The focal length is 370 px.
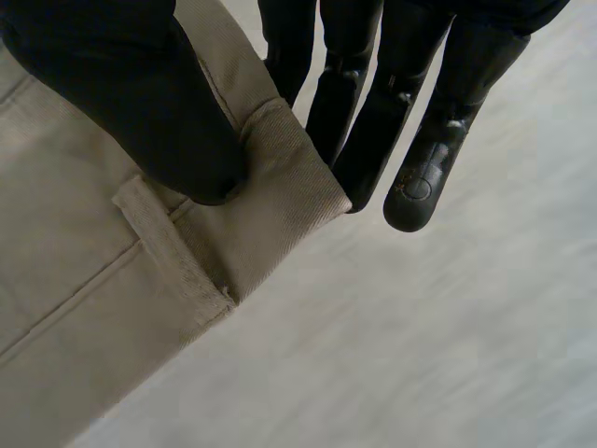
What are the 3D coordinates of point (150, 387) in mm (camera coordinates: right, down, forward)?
(-210, 243, 530)

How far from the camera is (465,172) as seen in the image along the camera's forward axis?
0.587 m

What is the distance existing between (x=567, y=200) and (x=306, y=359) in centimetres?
48.1

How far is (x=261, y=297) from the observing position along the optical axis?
553mm

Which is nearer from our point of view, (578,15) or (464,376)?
(464,376)

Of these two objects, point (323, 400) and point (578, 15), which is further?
point (578, 15)

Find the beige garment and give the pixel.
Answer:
(85, 318)

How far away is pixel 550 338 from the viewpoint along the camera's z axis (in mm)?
541

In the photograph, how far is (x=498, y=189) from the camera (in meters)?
0.582

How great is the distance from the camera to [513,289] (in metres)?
0.554

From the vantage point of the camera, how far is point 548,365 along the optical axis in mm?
534

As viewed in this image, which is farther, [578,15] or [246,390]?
[578,15]

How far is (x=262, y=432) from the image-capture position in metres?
0.520

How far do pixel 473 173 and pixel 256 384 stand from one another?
0.467 meters

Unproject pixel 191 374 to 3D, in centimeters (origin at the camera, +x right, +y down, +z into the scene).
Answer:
(-15.1, 22.4, 53.4)

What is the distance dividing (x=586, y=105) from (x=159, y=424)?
0.839m

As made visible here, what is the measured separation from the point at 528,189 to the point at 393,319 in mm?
302

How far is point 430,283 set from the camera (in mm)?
556
